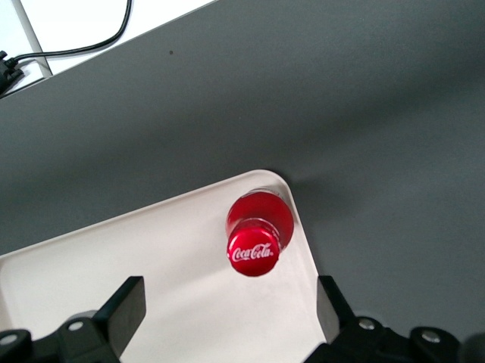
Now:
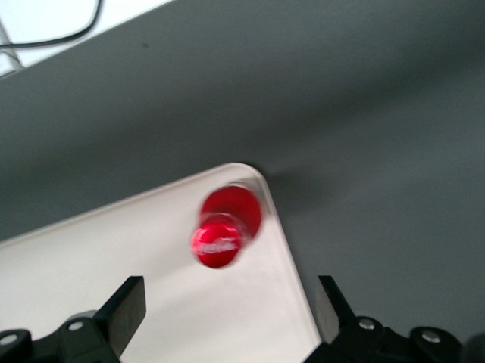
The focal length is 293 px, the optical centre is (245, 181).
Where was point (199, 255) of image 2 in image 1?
[234, 262]
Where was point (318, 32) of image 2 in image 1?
[345, 39]
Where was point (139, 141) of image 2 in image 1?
[163, 147]
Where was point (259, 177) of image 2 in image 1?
[284, 184]
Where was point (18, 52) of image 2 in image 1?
[48, 60]
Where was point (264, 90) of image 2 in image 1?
[289, 97]
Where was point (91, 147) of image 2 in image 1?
[115, 152]
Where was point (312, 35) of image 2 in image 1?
[338, 41]
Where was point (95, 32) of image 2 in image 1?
[122, 40]
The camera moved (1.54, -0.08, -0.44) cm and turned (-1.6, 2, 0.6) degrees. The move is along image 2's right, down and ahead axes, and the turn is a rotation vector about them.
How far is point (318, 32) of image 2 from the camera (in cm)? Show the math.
In image 1: (345, 39)
Lens distortion: small
Corrected for the turn = (345, 39) rotated by (1.6, -2, -0.6) degrees = (333, 29)
Parallax in x = 333 - 318 = 15 px
Pixels from centre = 333 - 245 = 88 px
Depth = (focal length × move right - pixels from centre × move ahead) / parallax = (293 × 1.54 - 88 × (-0.44)) / 15 = (451.22 - (-38.72)) / 15 = 489.94 / 15 = 32.7 cm
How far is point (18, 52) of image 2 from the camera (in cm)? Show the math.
In image 1: (48, 60)
Lens distortion: small
Corrected for the turn = (48, 60) rotated by (1.6, -2, -0.6) degrees = (29, 49)
Parallax in x = 29 - 18 = 11 px
Pixels from centre = 29 - 245 = -216 px
Depth = (focal length × move right - pixels from centre × move ahead) / parallax = (293 × 1.54 - (-216) × (-0.44)) / 11 = (451.22 - 95.04) / 11 = 356.18 / 11 = 32.4 cm
